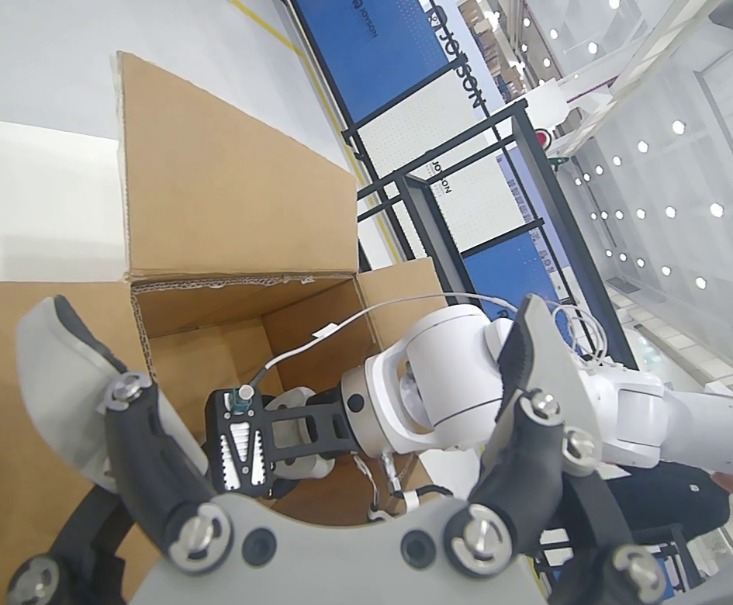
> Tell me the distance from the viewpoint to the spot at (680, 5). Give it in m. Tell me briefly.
From the lens, the spot at (680, 5) is about 3.160m away.
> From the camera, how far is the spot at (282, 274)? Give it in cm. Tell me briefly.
The spot at (282, 274) has a depth from the camera of 31.5cm.
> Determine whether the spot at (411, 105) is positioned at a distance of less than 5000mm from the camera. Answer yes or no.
Yes
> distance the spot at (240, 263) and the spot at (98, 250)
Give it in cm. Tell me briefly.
As the crow flies, the spot at (240, 263) to the spot at (98, 250) is 18.3cm.
